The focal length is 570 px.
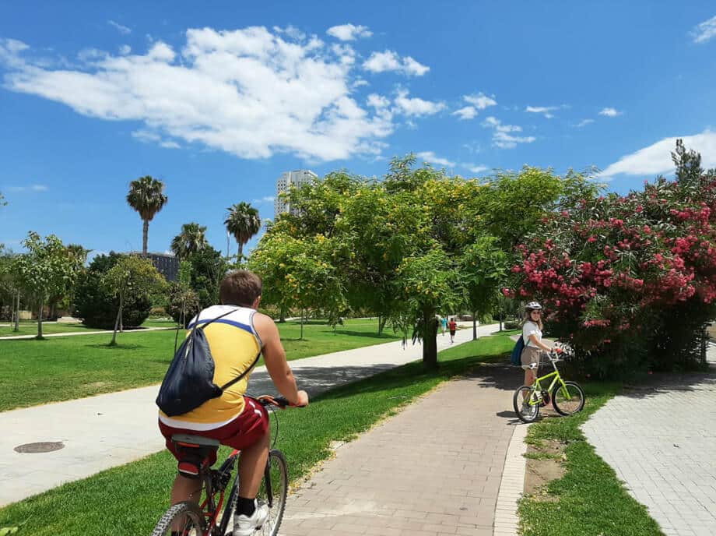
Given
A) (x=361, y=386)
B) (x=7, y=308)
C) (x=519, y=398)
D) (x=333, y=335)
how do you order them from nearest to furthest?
(x=519, y=398), (x=361, y=386), (x=333, y=335), (x=7, y=308)

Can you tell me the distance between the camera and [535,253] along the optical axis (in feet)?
40.2

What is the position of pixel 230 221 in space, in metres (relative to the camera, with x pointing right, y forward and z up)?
(-13.28, 59.59, 4.83)

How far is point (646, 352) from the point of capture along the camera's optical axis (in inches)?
517

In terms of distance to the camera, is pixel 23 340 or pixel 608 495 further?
pixel 23 340

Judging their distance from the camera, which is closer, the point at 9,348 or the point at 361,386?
the point at 361,386

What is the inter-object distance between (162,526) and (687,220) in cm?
1243

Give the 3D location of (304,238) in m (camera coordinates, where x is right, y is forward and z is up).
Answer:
(-1.58, 16.91, 0.89)

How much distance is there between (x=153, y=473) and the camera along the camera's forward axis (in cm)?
609

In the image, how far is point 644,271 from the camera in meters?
11.2

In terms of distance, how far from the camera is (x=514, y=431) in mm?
7809

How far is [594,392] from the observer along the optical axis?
1126cm

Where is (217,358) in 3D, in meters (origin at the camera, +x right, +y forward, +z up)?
(-0.68, 2.76, -0.44)

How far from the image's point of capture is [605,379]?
1262 cm

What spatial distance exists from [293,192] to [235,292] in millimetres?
15218

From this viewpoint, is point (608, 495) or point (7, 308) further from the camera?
point (7, 308)

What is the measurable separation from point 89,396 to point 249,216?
4753cm

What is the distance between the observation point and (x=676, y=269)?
36.2 feet

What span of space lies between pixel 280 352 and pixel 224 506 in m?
1.07

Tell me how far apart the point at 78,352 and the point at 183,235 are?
50.4 m

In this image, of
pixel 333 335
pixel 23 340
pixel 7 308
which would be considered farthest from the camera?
pixel 7 308

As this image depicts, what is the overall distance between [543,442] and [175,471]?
14.4 ft

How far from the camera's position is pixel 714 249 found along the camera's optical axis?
1134 cm
